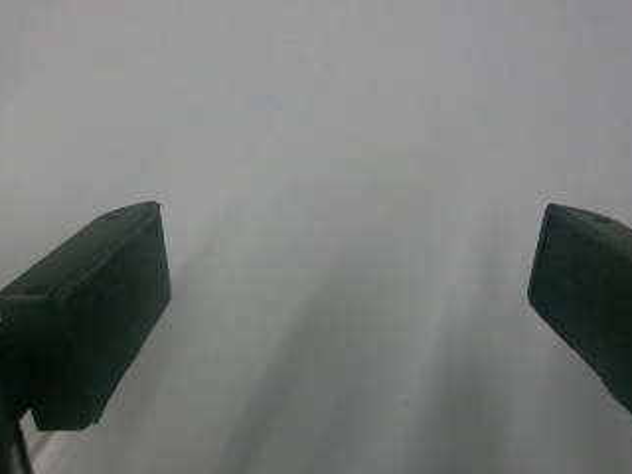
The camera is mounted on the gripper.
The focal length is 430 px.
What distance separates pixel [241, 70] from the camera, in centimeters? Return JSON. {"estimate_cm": 19}
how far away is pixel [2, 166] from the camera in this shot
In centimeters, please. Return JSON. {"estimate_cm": 18}
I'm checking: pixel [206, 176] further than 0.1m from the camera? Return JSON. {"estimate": true}
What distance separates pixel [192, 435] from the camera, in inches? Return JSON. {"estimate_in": 5}
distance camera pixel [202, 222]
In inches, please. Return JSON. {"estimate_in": 6}
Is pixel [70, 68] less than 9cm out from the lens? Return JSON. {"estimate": false}
